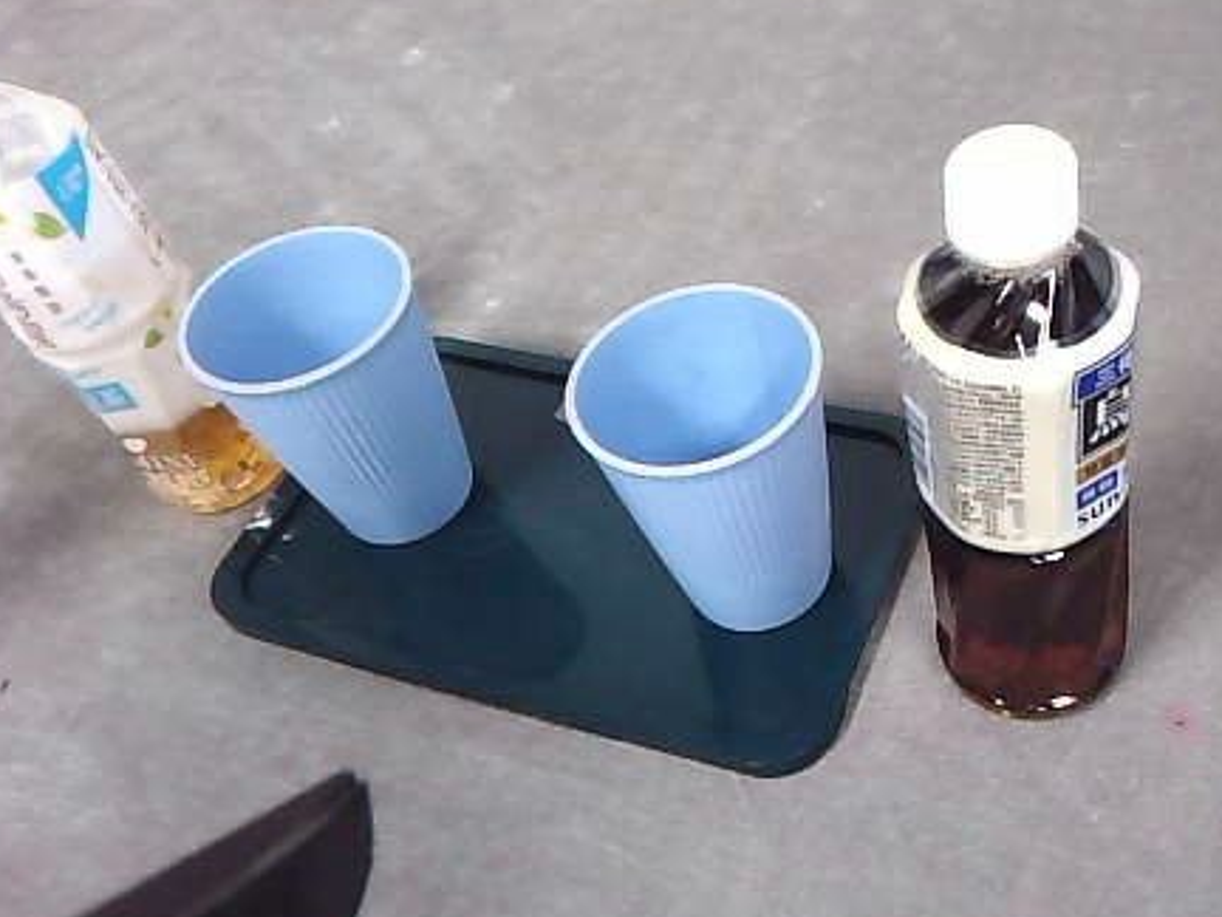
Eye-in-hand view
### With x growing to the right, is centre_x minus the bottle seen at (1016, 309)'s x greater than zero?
no

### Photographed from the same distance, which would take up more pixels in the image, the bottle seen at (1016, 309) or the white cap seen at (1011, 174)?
the bottle

